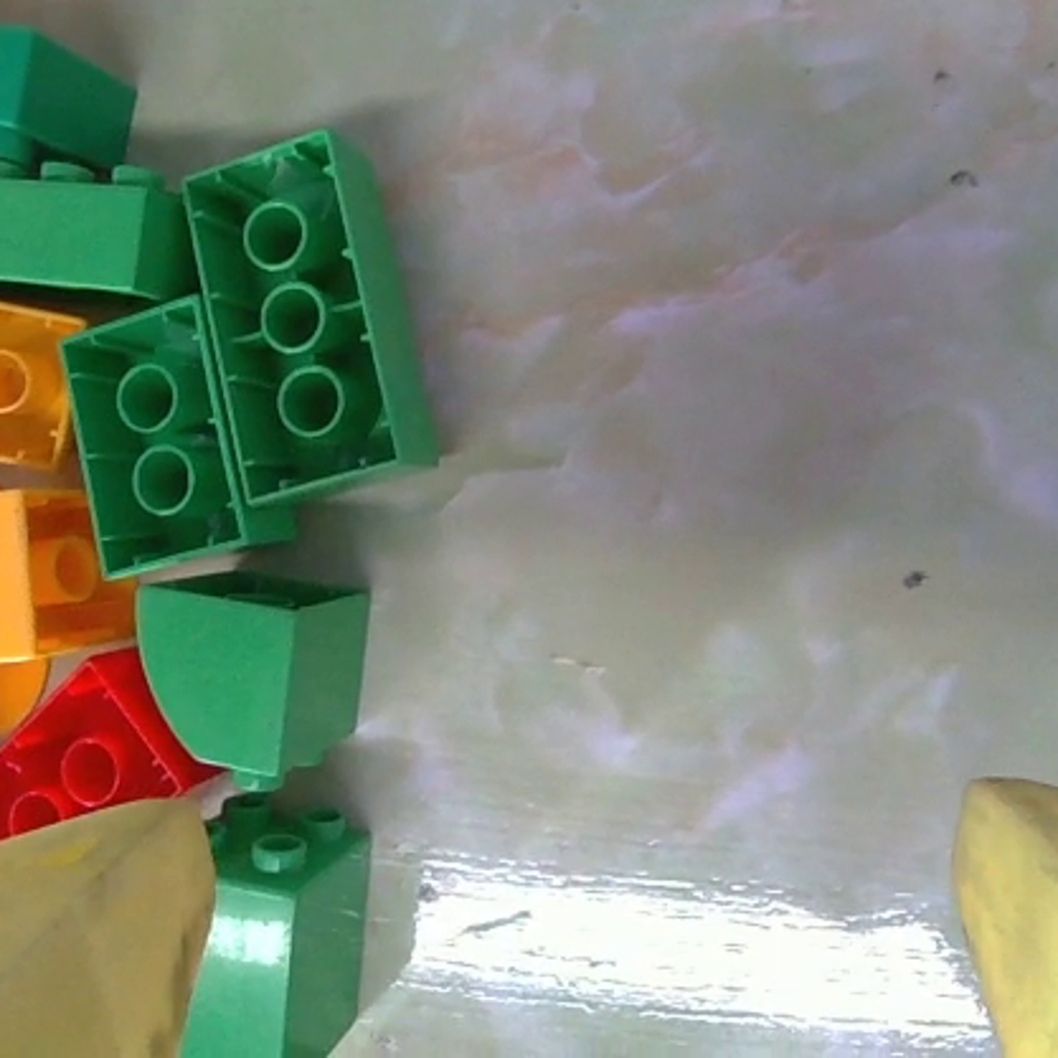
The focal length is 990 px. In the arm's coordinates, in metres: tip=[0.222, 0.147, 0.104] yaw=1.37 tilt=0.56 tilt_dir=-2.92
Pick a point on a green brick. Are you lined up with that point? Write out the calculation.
Green brick: pixel (280, 945)
Spot straight below the gripper: (704, 681)
Offset right in the image ≈ -0.068 m
Offset up in the image ≈ -0.040 m
Image right, in the arm's axes = (cos(yaw), sin(yaw)) = (cos(1.37), sin(1.37)) = (0.199, 0.980)
Image up, in the arm's axes = (-sin(yaw), cos(yaw)) = (-0.980, 0.199)
Move = offset right × image right + offset up × image up = -0.068 × (0.199, 0.980) + (-0.040) × (-0.980, 0.199) = (0.026, -0.075) m
Goal = tip + move = (0.222, 0.147) + (0.026, -0.075) = (0.248, 0.072) m
Distance to move = √(0.026² + (-0.075)²) = 0.079 m
Lined up (within 0.02 m)? 0.079 ≥ 0.02, so no
